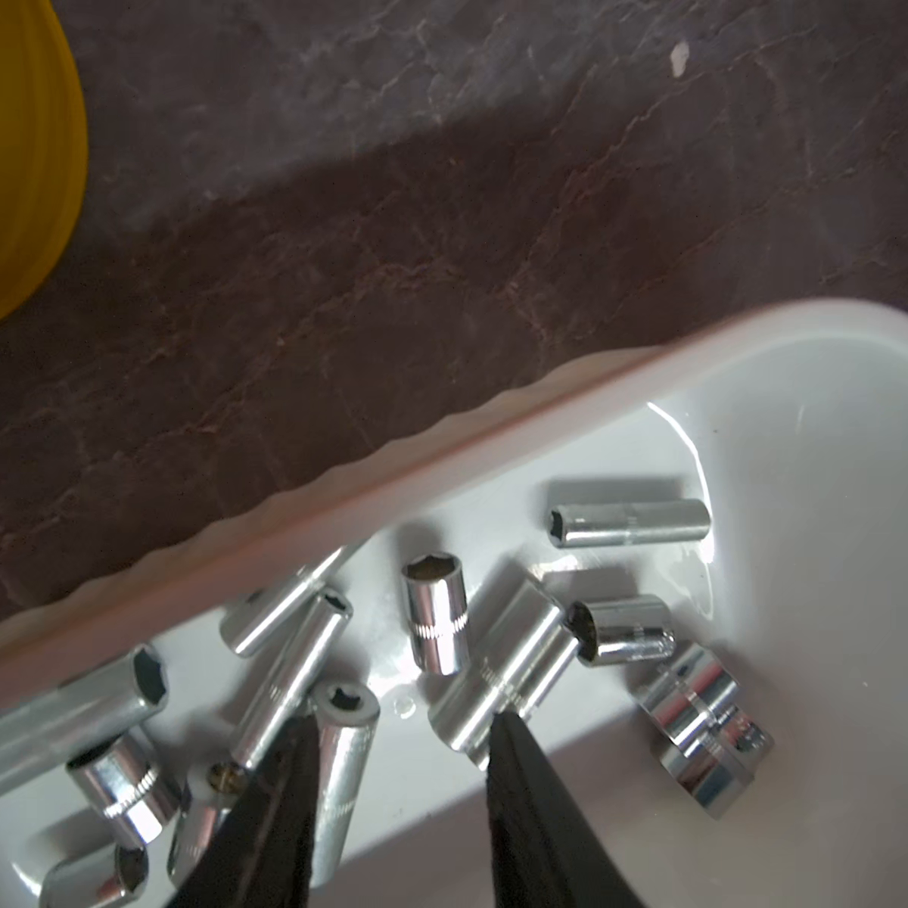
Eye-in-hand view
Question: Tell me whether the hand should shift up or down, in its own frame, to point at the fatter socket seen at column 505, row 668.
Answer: down

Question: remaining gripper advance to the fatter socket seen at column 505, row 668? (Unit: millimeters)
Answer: 41 mm

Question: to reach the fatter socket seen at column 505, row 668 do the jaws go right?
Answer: yes

